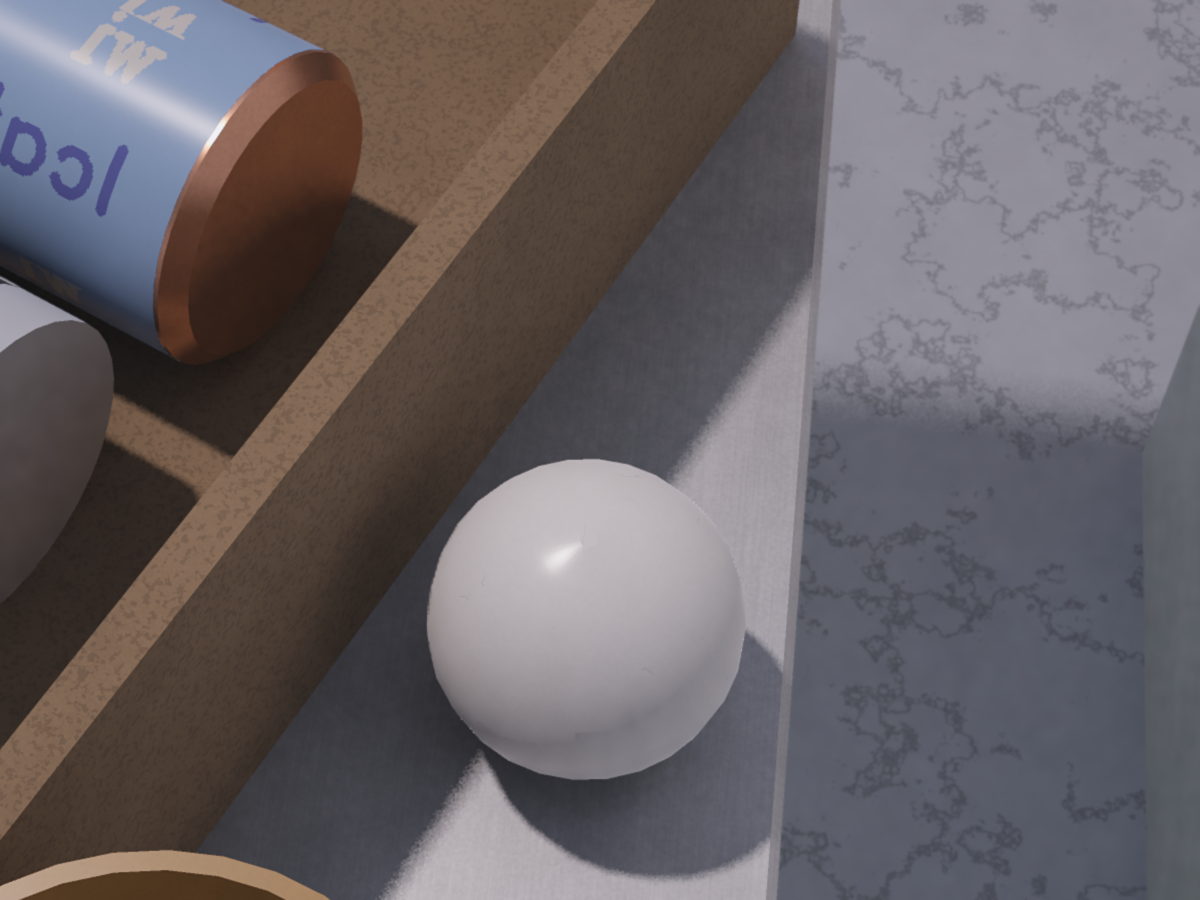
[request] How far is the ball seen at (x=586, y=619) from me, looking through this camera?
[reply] 16.4 in
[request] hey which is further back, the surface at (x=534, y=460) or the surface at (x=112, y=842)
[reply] the surface at (x=534, y=460)
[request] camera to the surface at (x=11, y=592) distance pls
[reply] 18.7 in
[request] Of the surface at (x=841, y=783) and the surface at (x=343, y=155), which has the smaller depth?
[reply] the surface at (x=343, y=155)
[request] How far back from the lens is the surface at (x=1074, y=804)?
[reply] 54.4 in
